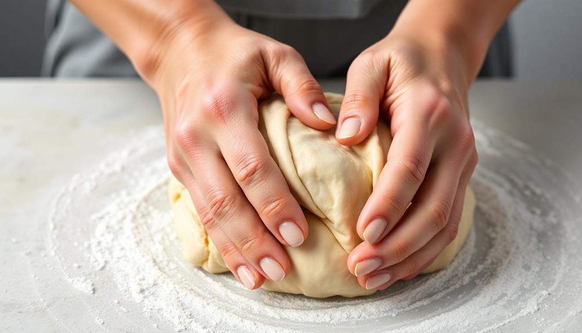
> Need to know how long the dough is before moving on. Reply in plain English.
Physically, the dough is about 18.0 cm in length.
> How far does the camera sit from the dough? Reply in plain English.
The dough is at a depth of 56.2 cm.
